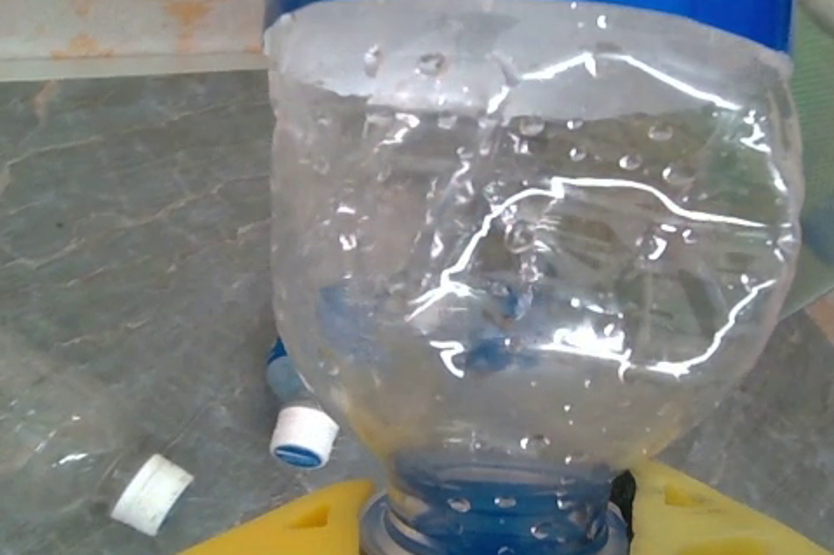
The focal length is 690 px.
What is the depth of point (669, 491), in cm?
8.3
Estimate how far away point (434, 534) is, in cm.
6.5
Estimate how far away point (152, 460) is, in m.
0.306
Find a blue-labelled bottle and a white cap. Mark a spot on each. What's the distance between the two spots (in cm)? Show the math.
Blue-labelled bottle: at (537, 155), depth ≈ 6.5 cm
White cap: at (157, 486), depth ≈ 29.9 cm
Difference in the image plane ≈ 18.7 cm
Depth difference = 29.9 − 6.5 = 23.4 cm
Distance = √(difference in the image plane² + depth difference²) = √(18.7² + 23.4²) = 30.0 cm
